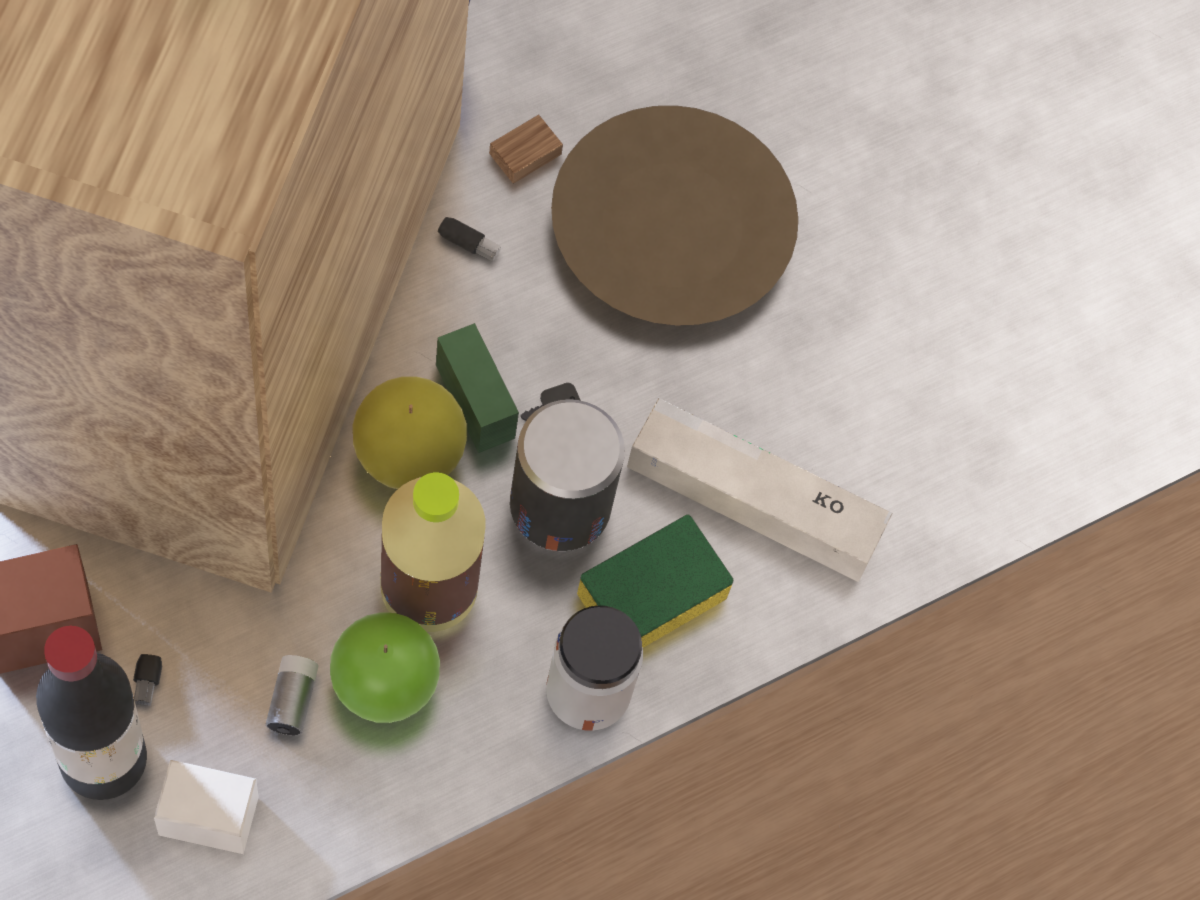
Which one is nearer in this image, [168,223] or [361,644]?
[168,223]

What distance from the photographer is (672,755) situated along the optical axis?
2.497m

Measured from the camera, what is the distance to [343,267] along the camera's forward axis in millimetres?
1694

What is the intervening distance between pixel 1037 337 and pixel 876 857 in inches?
26.64

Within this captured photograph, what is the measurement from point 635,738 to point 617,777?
0.652 metres

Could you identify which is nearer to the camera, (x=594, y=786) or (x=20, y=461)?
(x=20, y=461)

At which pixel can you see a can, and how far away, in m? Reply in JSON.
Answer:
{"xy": [566, 474], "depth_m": 1.796}

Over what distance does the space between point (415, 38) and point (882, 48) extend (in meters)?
0.527

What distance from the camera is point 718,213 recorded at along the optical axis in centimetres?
200.6

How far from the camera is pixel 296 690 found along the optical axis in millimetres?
1807

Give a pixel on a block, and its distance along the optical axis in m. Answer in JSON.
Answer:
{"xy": [477, 387], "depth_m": 1.884}

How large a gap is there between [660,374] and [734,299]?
0.262 ft

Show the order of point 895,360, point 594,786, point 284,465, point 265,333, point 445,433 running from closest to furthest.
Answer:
point 265,333, point 284,465, point 445,433, point 895,360, point 594,786

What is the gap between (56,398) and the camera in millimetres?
1652

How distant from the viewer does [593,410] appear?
5.959ft

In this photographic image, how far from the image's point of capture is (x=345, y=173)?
5.215 feet

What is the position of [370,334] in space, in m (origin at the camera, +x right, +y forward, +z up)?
(-0.167, 1.908, 0.084)

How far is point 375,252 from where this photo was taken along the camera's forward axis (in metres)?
1.806

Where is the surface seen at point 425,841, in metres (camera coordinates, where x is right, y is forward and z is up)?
(-0.120, 1.799, -0.268)
